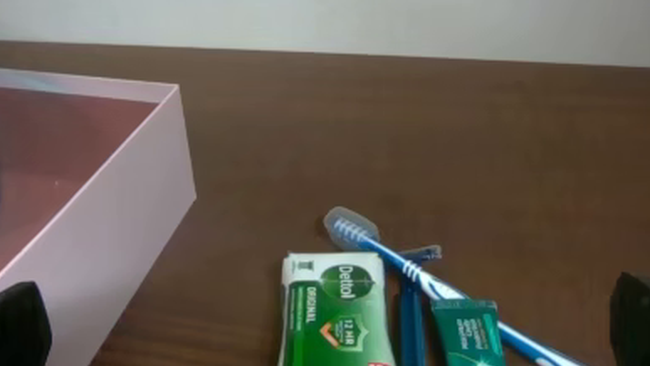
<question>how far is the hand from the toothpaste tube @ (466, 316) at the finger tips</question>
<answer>214 mm</answer>
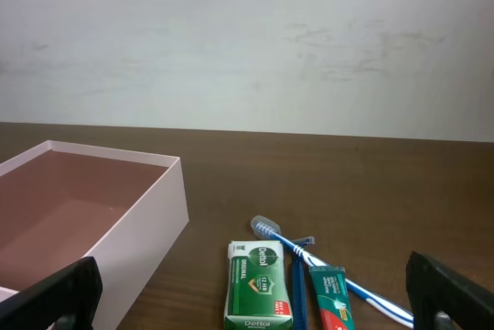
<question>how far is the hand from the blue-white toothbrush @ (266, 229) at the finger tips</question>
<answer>243 mm</answer>
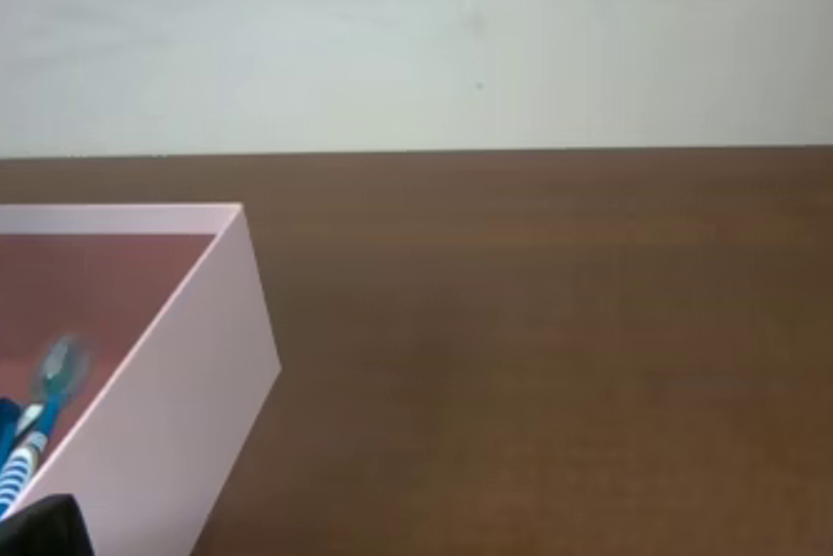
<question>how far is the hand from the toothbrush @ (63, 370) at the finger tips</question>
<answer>362 mm</answer>
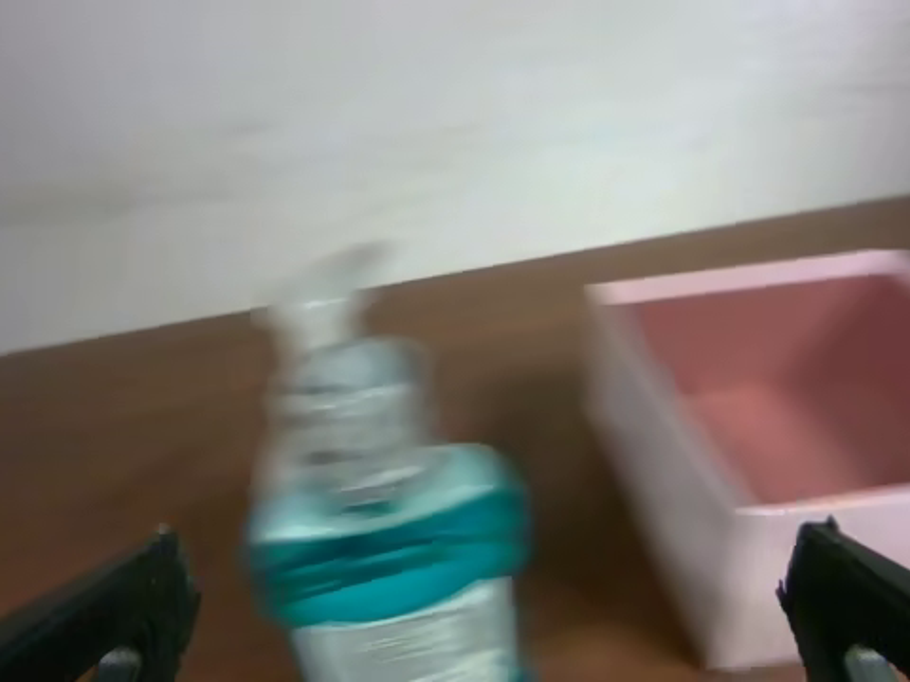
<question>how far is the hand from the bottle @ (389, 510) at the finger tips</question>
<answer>71 mm</answer>
